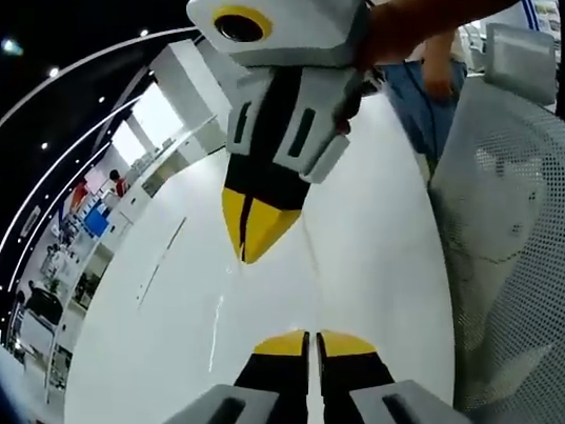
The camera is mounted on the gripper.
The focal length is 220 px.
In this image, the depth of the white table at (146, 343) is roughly 0.324m.
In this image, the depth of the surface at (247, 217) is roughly 0.157m.
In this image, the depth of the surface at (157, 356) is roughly 0.289m.
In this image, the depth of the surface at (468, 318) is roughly 0.134m.
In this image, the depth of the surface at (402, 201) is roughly 0.277m.
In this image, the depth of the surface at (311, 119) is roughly 0.121m.
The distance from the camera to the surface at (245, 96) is 0.138m.
